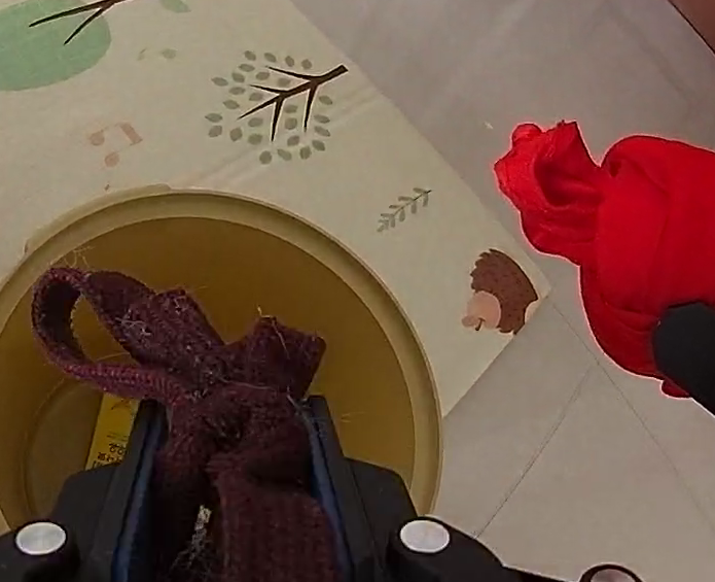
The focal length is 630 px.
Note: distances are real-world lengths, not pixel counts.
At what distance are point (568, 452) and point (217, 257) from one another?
60.5cm

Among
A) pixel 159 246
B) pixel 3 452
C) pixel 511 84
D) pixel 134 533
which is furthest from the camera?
pixel 511 84

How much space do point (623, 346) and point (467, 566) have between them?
0.085 meters

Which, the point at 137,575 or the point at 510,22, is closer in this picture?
the point at 137,575

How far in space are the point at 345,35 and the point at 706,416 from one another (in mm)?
902

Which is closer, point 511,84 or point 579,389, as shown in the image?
point 579,389

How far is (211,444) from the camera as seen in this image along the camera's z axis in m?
0.098

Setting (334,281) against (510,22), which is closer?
(334,281)

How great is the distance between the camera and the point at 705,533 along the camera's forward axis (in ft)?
2.943

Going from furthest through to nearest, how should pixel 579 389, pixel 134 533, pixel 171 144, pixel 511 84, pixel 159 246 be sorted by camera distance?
pixel 511 84 > pixel 579 389 > pixel 171 144 > pixel 159 246 > pixel 134 533

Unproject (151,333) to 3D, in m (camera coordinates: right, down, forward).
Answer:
(-0.039, 0.008, 0.116)

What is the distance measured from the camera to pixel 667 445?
92.4 cm

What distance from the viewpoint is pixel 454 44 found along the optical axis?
3.550 ft

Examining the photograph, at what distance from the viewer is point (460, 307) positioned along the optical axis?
0.809 meters

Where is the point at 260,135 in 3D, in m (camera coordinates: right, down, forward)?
(-0.119, -0.195, 0.775)

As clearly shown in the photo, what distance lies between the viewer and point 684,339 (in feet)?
0.411

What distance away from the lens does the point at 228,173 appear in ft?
2.391

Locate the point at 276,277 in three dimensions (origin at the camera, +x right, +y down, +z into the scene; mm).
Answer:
(-57, -9, 442)

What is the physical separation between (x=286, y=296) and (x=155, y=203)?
0.122 metres

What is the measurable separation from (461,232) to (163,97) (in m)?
0.433

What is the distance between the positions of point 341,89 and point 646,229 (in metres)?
0.803

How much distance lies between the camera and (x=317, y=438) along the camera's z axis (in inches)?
4.08

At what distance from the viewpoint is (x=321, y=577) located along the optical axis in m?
0.077
